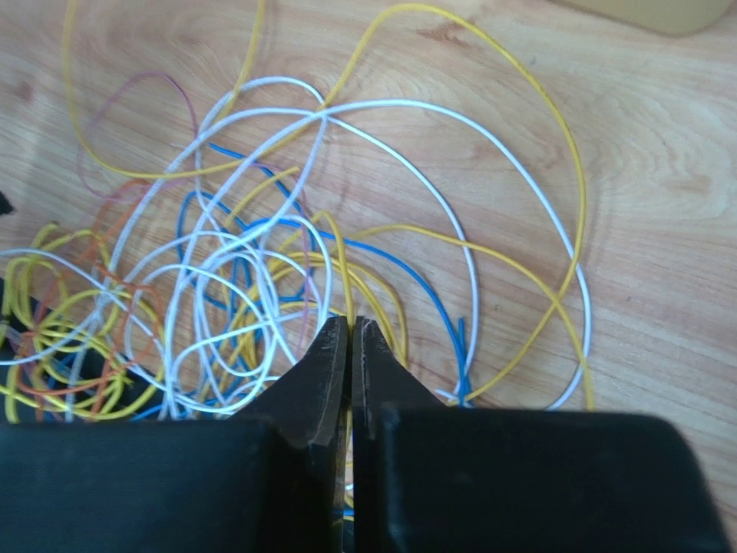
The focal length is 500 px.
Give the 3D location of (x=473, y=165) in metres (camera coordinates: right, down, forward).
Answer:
(0.042, -0.045, 0.203)

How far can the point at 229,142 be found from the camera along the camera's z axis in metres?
0.243

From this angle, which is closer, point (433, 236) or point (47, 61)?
point (433, 236)

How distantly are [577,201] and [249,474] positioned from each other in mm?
184

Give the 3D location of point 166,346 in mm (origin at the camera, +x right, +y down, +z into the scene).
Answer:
(-104, 36, 250)

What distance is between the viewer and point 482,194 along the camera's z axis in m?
0.201

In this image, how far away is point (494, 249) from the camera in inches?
7.87

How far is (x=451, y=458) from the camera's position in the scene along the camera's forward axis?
1.29 inches

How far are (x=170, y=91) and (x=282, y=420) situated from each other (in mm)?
236

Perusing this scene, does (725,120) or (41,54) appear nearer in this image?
(725,120)

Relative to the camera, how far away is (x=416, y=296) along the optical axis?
0.210 metres

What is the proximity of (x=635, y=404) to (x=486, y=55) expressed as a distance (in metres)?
0.145

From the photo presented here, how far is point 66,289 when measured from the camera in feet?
0.925

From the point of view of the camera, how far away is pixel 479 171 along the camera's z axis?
7.94 inches

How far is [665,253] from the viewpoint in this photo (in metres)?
0.179

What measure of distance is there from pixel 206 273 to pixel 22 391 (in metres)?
0.156

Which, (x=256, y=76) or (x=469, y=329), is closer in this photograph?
(x=469, y=329)
